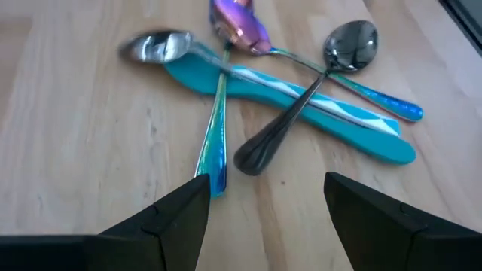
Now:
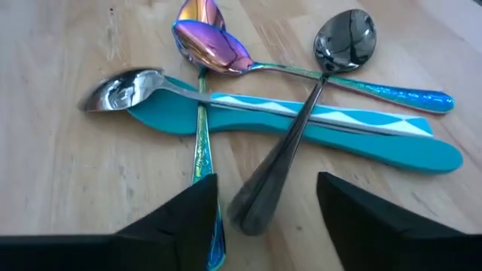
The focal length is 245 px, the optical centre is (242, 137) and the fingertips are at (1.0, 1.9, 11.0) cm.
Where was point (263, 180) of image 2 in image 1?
[262, 140]
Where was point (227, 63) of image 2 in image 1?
[250, 43]
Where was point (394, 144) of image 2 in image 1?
[368, 136]
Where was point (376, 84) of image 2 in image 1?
[367, 88]
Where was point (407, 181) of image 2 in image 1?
[371, 165]
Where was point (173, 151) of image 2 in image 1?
[193, 106]
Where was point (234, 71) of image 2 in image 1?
[255, 51]
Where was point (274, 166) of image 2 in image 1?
[274, 131]
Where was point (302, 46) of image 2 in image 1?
[314, 42]
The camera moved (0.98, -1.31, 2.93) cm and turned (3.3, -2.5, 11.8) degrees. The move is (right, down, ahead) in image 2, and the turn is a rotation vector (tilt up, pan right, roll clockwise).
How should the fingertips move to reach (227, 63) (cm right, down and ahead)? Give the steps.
In image 1: (250, 43)
Lens distortion: small
With the camera's turn undone = (250, 43) rotated by (-3.3, 2.5, -11.8) degrees = (243, 58)
Disparity in x = 243 − 227 = 16 px
Pixels from centre = 243 − 242 = 1 px
Depth = (focal length × move right − pixels from centre × move ahead) ÷ disparity = (245 × 0.98 − 1 × 2.93) ÷ 16 = (240.1 − 2.93) ÷ 16 = 237.17 ÷ 16 = 14.8 cm
Right of the camera = (x − centre x) × depth ÷ focal length = (227 − 242) × 14.8 ÷ 245 = -0.9 cm
Down from the camera = (y − centre y) × depth ÷ focal length = (63 − 137) × 14.8 ÷ 245 = -4.5 cm
From the fingertips = (right, down, depth) − fingertips = (-0.9, -4.5, 14.8) − (1.0, 1.9, 11.0) = (-1.9, -6.4, 3.8) cm
Between the fingers? no
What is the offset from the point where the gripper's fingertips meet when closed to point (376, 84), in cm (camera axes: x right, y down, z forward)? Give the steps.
In image 1: (367, 88)
Lens distortion: small
With the camera's turn undone = (367, 88) rotated by (-3.3, 2.5, -11.8) degrees = (368, 76)
Disparity in x = 368 − 376 = -8 px, too small to triangulate
Estimated depth ≈ 15.1 cm
Right of the camera = (x − centre x) × depth ÷ focal length = (376 − 242) × 15.1 ÷ 245 = 8.3 cm
Down from the camera = (y − centre y) × depth ÷ focal length = (84 − 137) × 15.1 ÷ 245 = -3.3 cm
From the fingertips = (right, down, depth) − fingertips = (8.3, -3.3, 15.1) − (1.0, 1.9, 11.0) = (7.3, -5.2, 4.1) cm
Between the fingers? no
